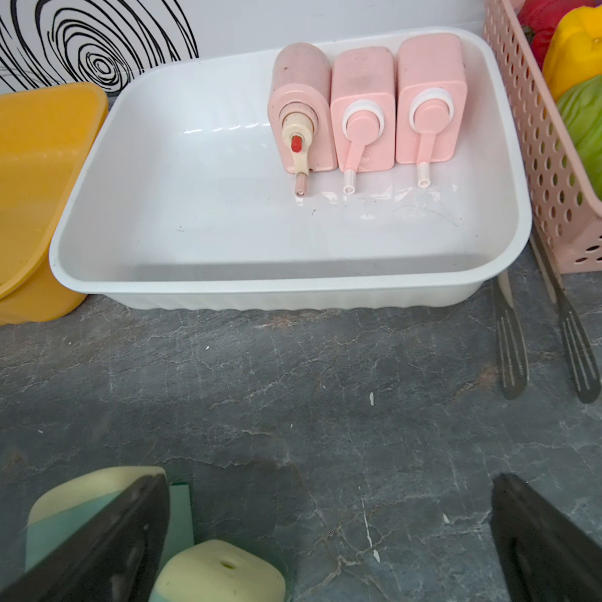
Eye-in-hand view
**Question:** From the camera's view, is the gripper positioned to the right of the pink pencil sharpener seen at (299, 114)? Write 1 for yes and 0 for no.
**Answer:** 1

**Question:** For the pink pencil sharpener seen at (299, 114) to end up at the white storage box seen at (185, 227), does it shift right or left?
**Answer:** left

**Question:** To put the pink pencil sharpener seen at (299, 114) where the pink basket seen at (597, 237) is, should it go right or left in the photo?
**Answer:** right

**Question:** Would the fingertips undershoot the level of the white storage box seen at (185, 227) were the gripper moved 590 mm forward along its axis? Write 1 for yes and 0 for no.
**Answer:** 0

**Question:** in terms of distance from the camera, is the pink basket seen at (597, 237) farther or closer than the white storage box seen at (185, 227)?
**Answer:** closer

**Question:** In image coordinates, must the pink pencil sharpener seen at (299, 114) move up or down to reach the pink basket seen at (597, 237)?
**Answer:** down

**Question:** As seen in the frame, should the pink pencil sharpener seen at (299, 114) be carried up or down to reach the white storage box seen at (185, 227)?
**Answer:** down

